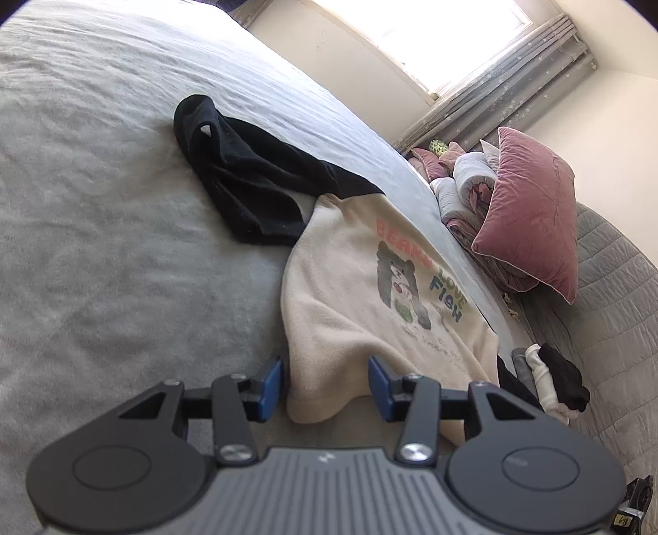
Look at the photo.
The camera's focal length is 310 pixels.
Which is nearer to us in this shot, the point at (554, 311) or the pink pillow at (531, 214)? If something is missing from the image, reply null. The pink pillow at (531, 214) is the nearer one.
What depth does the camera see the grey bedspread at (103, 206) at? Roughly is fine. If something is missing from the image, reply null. The camera is 5 inches from the grey bedspread at (103, 206).
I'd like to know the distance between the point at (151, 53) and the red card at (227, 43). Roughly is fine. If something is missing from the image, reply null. null
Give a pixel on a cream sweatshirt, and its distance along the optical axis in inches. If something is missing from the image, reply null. (370, 296), 10 inches
